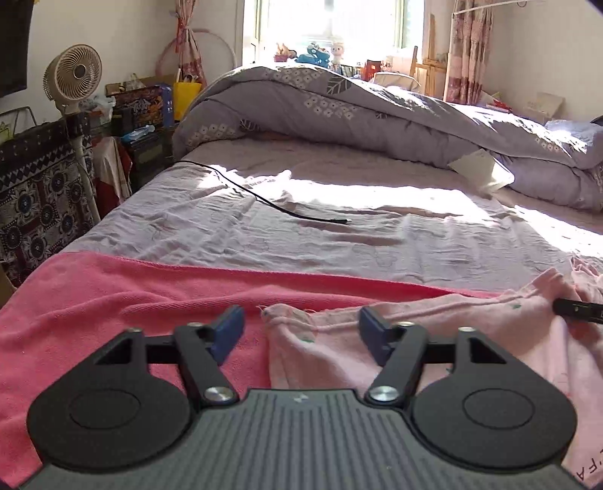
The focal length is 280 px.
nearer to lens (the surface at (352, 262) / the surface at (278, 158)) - the surface at (352, 262)
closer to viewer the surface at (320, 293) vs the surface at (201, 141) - the surface at (320, 293)
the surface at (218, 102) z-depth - 0.701 meters
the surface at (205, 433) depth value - 0.046 meters
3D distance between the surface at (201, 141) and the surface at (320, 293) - 0.640 meters
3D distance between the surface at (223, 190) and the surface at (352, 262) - 0.260 meters
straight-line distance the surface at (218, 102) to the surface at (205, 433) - 0.821 meters
